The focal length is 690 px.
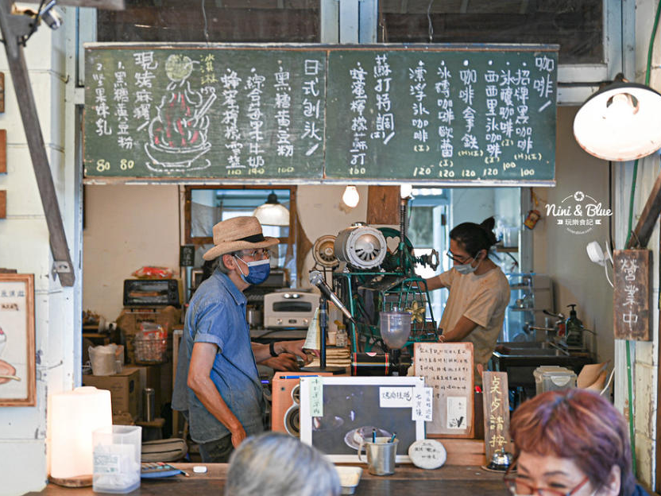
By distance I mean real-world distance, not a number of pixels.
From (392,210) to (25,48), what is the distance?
14.8 feet

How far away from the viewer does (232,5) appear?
9.88 ft

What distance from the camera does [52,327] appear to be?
9.06 feet

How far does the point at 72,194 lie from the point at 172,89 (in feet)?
2.01

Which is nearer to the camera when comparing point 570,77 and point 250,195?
point 570,77

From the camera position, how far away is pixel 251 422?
336cm

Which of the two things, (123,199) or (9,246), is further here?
(123,199)

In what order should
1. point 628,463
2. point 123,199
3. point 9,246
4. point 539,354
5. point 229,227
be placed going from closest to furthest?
1. point 628,463
2. point 9,246
3. point 229,227
4. point 539,354
5. point 123,199

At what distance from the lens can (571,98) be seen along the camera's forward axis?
3.01m

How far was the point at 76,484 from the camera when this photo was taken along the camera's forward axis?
2.67 metres

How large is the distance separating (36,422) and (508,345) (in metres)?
4.67

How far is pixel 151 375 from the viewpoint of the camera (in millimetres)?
6861

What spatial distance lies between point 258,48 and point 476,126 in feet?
3.19

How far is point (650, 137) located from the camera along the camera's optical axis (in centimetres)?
267

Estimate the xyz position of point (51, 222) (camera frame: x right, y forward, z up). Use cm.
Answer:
(-107, 263, 10)

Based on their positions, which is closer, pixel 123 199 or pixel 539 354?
pixel 539 354

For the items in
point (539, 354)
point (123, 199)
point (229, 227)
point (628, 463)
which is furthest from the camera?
point (123, 199)

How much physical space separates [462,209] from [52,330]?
26.0 ft

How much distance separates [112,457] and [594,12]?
2725 millimetres

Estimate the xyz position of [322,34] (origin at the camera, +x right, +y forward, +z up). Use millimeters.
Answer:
(-33, 2973, 920)

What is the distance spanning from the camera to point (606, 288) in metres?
5.30

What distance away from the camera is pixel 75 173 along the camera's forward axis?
2.92 metres

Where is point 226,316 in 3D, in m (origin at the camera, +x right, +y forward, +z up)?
(-0.50, 3.27, -0.33)
